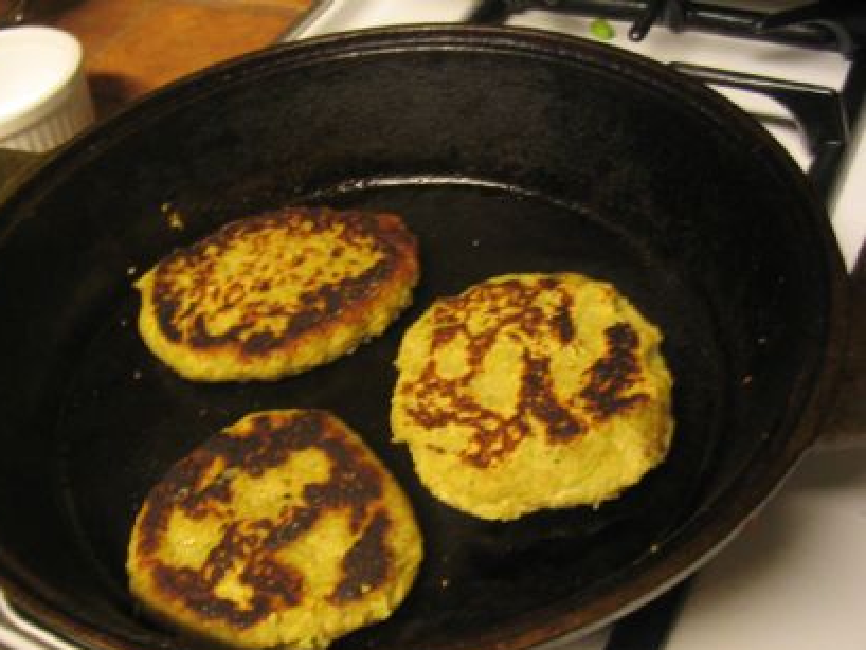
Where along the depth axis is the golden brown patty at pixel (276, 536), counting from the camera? 45 cm
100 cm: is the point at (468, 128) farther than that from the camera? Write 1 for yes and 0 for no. 0
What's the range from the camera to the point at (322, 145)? 56 cm
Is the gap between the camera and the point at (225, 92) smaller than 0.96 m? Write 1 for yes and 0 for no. 1
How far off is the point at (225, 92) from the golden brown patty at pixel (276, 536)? 18 cm
